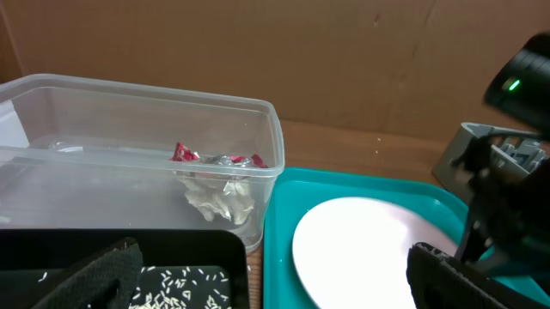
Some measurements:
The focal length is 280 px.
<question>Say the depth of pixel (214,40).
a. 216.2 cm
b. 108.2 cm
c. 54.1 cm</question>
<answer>c. 54.1 cm</answer>
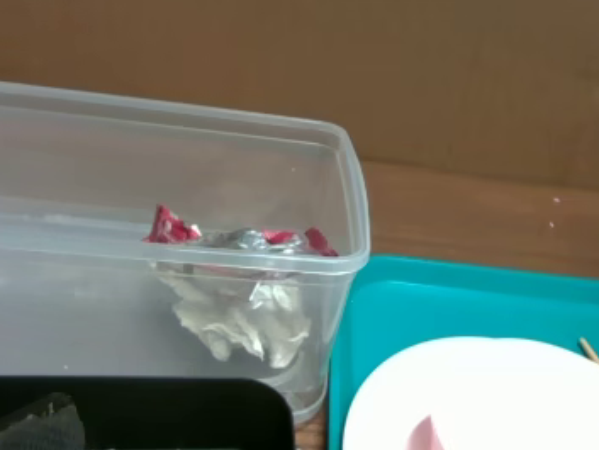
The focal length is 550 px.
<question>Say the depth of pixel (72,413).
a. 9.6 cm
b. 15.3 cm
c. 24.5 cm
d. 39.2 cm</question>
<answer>a. 9.6 cm</answer>
